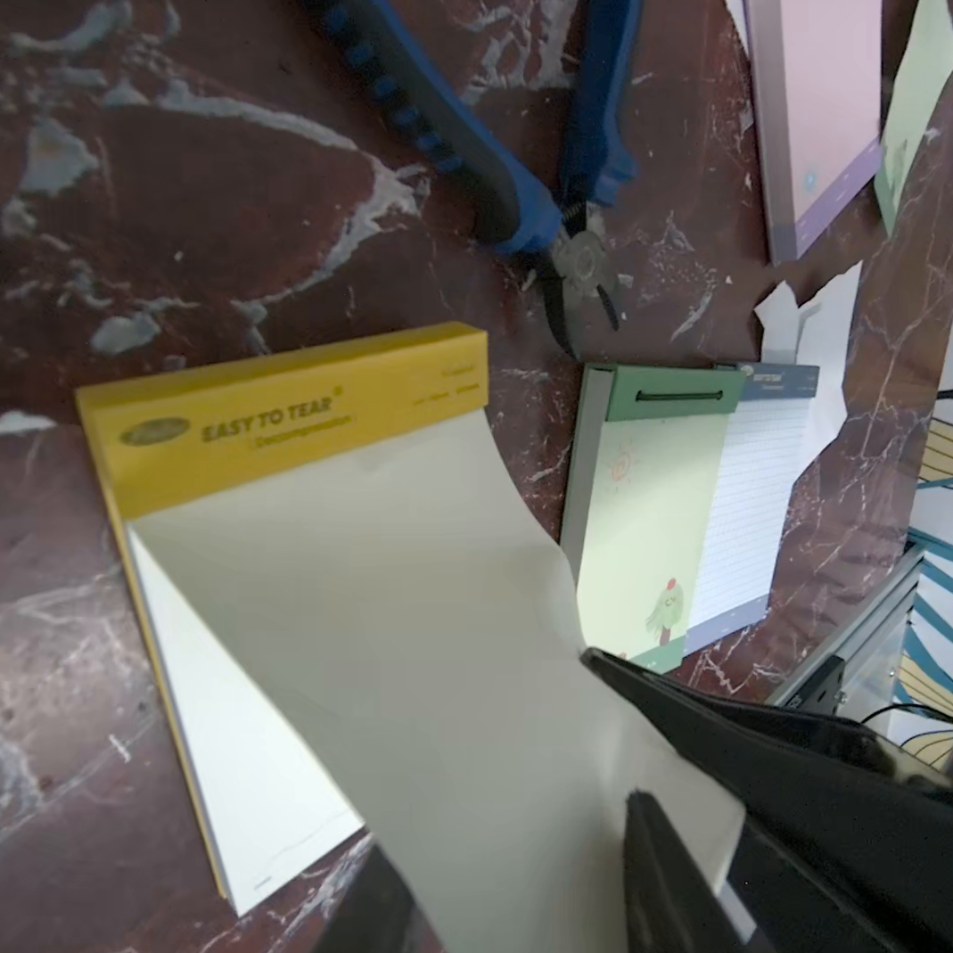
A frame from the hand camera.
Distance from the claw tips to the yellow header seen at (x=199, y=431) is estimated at 0.091 m.
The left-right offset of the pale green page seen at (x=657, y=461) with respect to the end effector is 0.057 m to the right.
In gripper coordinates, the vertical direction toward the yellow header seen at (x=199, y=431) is up.
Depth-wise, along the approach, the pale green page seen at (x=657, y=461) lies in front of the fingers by 0.163 m.
